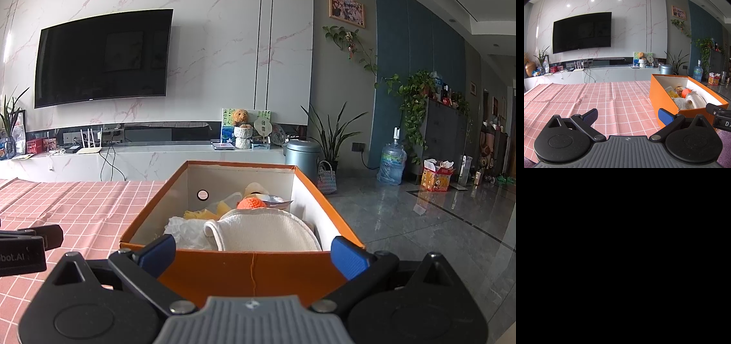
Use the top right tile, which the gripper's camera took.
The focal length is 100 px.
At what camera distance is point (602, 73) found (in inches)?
61.65

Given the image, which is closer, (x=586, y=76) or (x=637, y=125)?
(x=637, y=125)

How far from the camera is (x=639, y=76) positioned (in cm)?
169.7

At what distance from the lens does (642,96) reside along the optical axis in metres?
0.467

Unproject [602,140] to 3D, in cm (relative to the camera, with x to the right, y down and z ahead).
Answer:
(-1.8, 3.9, 5.9)

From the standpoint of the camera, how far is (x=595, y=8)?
1.315 meters

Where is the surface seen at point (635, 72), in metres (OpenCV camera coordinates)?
(0.123, -0.230, 1.664)

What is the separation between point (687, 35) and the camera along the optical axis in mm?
1769

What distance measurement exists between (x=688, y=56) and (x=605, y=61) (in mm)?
1955

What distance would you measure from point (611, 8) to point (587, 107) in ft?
6.170

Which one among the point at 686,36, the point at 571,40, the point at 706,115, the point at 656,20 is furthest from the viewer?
the point at 686,36

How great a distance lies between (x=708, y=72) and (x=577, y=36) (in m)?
3.140

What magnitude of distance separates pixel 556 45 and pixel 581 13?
782 mm

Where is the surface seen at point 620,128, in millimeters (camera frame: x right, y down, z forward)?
(-22, 127, 272)

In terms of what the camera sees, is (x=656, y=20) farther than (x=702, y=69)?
No

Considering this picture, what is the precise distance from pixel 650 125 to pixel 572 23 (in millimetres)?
1946

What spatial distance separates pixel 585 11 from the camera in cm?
130.2

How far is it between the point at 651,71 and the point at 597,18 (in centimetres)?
138.0

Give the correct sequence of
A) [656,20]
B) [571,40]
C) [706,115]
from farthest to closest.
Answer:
[656,20], [571,40], [706,115]

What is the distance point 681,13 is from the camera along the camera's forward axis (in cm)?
156.2

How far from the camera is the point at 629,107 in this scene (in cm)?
38.2

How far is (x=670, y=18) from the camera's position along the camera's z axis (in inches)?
63.42

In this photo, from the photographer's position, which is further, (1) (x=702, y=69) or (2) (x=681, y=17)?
(1) (x=702, y=69)
